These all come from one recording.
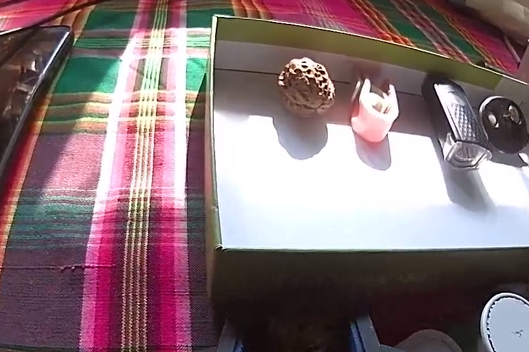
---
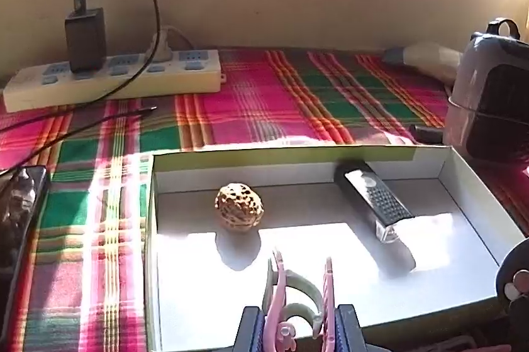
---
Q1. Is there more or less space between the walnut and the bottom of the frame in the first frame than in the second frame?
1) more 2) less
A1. 1) more

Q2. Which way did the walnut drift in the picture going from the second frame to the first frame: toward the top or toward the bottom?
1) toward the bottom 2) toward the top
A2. 2) toward the top

